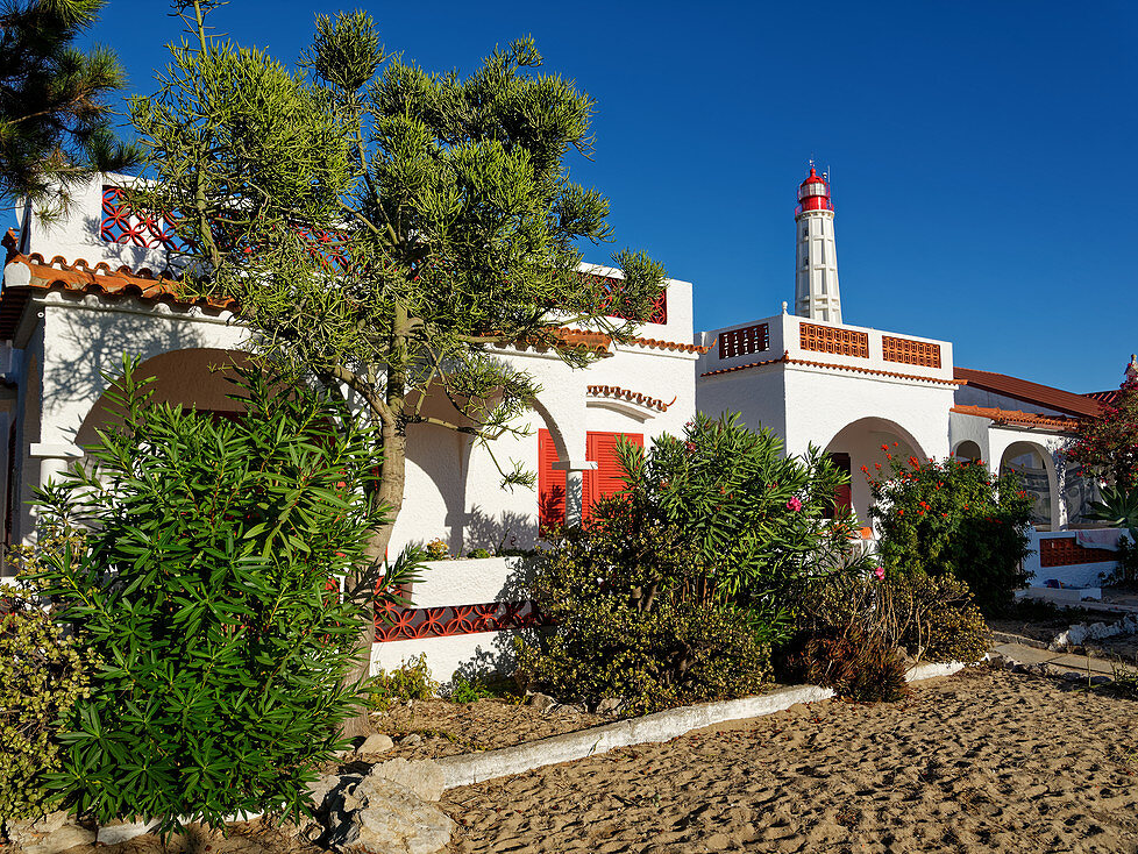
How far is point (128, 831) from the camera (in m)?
4.70
